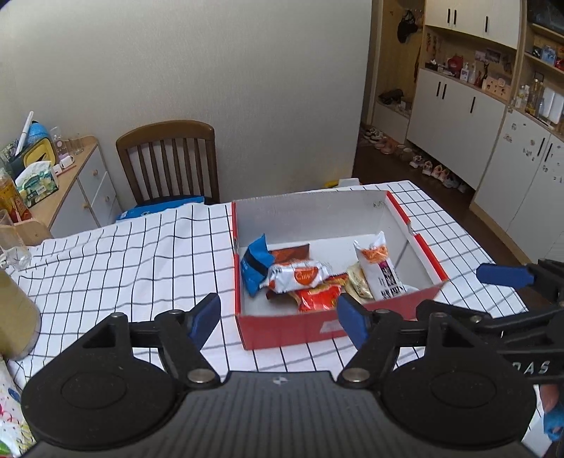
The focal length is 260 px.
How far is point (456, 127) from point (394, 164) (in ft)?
2.467

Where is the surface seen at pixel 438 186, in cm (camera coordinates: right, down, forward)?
(145.8, -44.1, 205.8)

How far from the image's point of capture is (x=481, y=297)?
386mm

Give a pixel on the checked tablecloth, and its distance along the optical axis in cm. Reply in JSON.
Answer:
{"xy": [141, 260], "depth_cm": 45.0}

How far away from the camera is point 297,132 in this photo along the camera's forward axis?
120.0cm

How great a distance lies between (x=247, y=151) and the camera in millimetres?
1188

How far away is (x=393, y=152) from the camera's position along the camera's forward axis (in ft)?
8.063

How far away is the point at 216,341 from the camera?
1.140 ft

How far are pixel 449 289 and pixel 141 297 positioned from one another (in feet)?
1.790

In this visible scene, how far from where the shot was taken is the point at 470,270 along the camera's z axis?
43.4 cm

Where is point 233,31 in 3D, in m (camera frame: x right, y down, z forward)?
(-0.175, -0.796, 0.797)

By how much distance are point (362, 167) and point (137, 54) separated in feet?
6.591

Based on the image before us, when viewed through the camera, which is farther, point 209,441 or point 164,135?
point 164,135

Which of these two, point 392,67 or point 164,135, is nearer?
point 164,135

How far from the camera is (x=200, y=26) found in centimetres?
74.0

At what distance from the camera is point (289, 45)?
89.6 centimetres

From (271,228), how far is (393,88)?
3.047 meters

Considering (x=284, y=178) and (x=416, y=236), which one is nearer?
(x=416, y=236)
